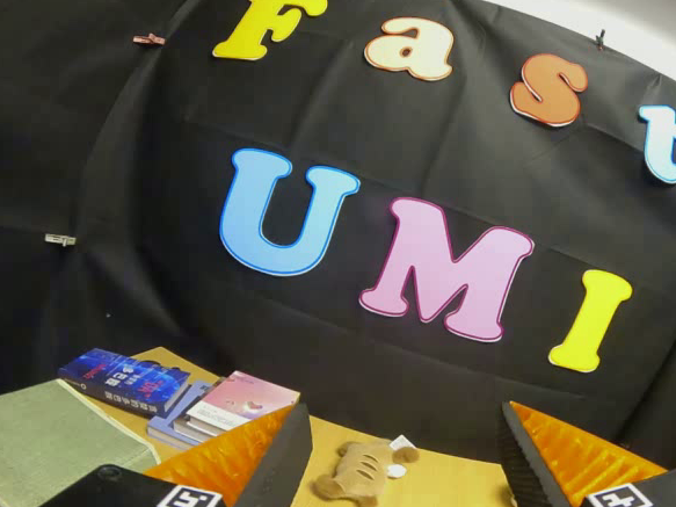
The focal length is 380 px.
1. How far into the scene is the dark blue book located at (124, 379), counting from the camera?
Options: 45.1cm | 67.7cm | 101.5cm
67.7cm
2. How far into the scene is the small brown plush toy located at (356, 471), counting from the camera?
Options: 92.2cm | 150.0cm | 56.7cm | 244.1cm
56.7cm
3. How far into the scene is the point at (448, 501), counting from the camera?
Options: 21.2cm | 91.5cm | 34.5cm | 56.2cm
56.2cm
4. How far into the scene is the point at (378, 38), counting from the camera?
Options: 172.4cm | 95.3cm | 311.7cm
95.3cm
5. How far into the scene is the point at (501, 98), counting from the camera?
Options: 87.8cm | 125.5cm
87.8cm
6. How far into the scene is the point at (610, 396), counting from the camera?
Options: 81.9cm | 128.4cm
81.9cm
